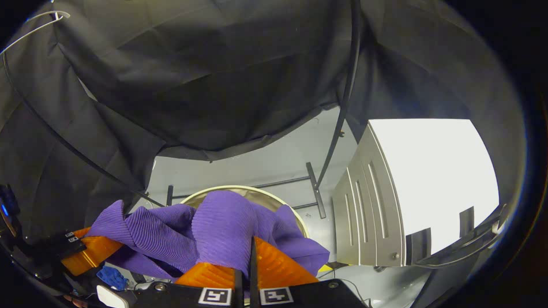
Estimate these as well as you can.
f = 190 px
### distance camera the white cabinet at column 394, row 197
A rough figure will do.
30 cm

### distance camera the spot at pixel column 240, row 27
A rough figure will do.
58 cm

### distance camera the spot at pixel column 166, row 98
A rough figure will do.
74 cm

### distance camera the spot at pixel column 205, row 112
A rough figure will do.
87 cm

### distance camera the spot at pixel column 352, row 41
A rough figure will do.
26 cm

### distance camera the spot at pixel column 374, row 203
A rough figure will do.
39 cm

